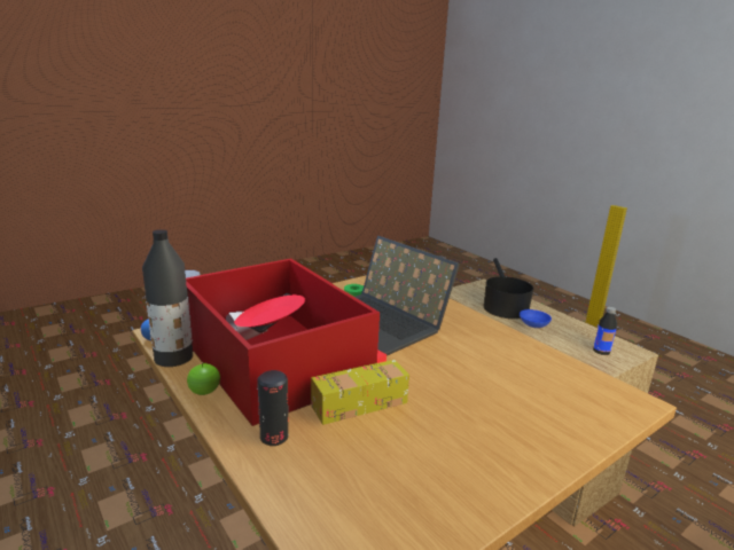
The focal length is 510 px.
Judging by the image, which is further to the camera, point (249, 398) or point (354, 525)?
point (249, 398)

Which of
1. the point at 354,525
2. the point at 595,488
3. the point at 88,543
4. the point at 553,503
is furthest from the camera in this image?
the point at 595,488

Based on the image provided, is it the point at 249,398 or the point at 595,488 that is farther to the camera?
the point at 595,488

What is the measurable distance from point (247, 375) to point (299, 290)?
1.423ft

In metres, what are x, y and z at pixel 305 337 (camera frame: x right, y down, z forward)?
(-0.120, 0.122, 0.998)

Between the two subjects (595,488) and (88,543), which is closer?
(88,543)

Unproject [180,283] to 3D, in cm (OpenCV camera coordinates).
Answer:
(-41.1, 1.9, 112.9)

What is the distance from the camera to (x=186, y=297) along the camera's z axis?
1.159 metres

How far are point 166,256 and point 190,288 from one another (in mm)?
108

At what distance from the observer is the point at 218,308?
1.302 metres

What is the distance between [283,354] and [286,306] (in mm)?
286

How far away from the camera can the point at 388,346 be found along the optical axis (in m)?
1.281

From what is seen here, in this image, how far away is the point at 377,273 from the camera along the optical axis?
1.544 metres

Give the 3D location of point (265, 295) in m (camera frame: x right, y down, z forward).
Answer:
(-0.272, 0.054, 1.372)

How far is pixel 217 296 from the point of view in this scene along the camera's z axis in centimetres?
128.9

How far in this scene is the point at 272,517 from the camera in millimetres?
789

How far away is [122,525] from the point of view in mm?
1895

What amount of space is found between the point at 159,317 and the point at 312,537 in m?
0.606

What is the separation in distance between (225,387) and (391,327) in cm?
48.0

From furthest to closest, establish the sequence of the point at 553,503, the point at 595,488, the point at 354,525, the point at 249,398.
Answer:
the point at 595,488
the point at 249,398
the point at 553,503
the point at 354,525

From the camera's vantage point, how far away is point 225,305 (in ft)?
4.301

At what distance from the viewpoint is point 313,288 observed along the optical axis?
4.261ft

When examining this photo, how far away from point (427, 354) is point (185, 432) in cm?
159.5
